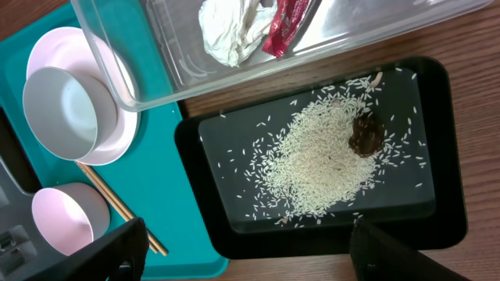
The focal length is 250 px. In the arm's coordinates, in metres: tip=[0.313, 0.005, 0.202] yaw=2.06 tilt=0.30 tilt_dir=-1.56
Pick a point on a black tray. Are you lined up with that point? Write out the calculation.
Black tray: pixel (419, 214)
Where the gripper would land: (296, 119)
Error right in the picture ≈ 0.142 m
Error up in the picture ≈ -0.098 m
Picture right, in the arm's axes = (cos(yaw), sin(yaw)) = (cos(2.06), sin(2.06)) = (-0.470, 0.883)
Picture up, in the arm's axes = (-sin(yaw), cos(yaw)) = (-0.883, -0.470)
Move = error right × picture right + error up × picture up = 0.142 × (-0.470, 0.883) + (-0.098) × (-0.883, -0.470) = (0.020, 0.171) m
Goal = tip + move = (0.313, 0.005) + (0.020, 0.171) = (0.333, 0.176) m
Length of the move = √(0.020² + 0.171²) = 0.172 m
Lined up (within 0.02 m)? 0.172 ≥ 0.02, so no
